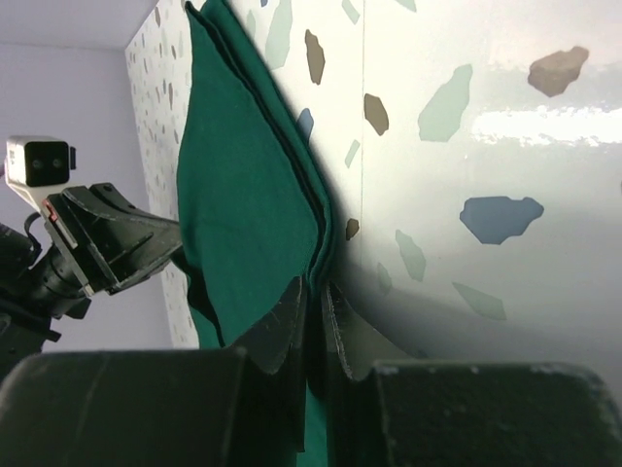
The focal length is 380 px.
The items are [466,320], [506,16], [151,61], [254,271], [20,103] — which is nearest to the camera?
[506,16]

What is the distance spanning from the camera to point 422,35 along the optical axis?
94 mm

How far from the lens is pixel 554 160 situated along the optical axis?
0.073 m

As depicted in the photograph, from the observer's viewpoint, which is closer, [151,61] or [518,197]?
[518,197]

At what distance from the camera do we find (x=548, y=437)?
29mm

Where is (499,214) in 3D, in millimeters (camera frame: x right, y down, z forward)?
(40, -6, 85)

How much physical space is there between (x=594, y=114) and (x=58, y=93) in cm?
69.0

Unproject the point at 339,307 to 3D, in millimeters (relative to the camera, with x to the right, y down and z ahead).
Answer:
(6, 19, 109)

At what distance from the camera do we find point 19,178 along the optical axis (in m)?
0.334

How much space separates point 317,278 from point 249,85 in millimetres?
96

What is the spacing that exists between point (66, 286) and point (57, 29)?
0.316 meters

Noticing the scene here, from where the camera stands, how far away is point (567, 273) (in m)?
0.074

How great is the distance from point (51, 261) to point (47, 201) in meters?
0.060

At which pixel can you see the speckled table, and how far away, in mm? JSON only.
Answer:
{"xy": [466, 146], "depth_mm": 89}

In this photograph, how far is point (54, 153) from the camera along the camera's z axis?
0.350m

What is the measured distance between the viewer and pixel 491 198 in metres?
0.086

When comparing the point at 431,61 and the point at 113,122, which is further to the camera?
the point at 113,122

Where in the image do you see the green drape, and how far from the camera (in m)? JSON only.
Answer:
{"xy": [243, 175], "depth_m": 0.198}

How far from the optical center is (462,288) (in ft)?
0.320
